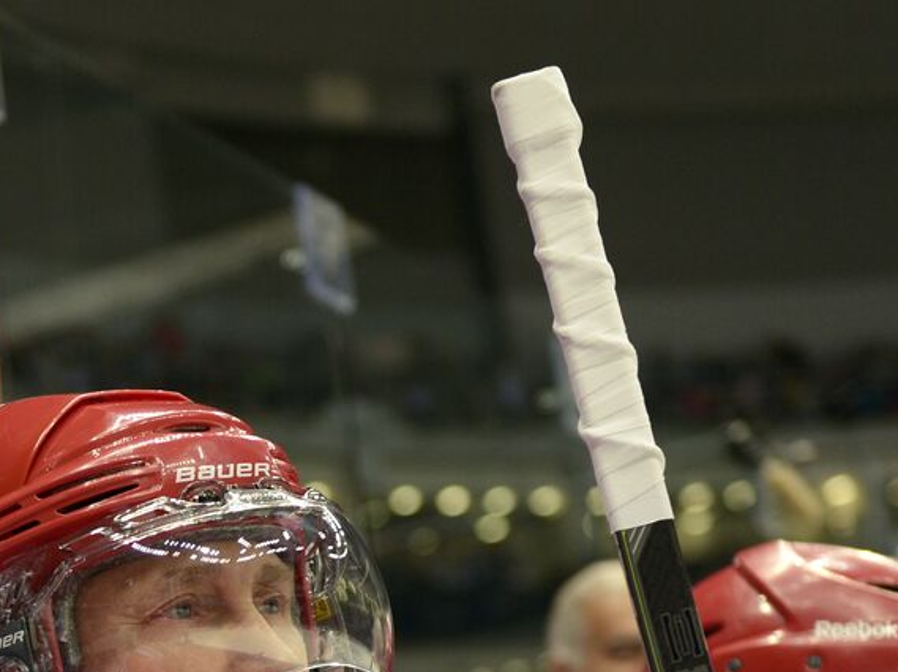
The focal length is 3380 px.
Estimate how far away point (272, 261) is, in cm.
387.4
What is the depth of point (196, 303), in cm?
363.7
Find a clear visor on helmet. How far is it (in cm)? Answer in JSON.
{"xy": [188, 616], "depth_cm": 188.5}
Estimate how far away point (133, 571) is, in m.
1.881
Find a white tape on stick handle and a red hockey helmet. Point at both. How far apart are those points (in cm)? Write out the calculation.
White tape on stick handle: pixel (584, 294), depth ≈ 176.6 cm
Red hockey helmet: pixel (109, 518), depth ≈ 185.8 cm
Difference in the image plane ≈ 27.7 cm
Depth difference = 185.8 - 176.6 = 9.2 cm
Distance = √(difference in the image plane² + depth difference²) = √(27.7² + 9.2²) = 29.2 cm
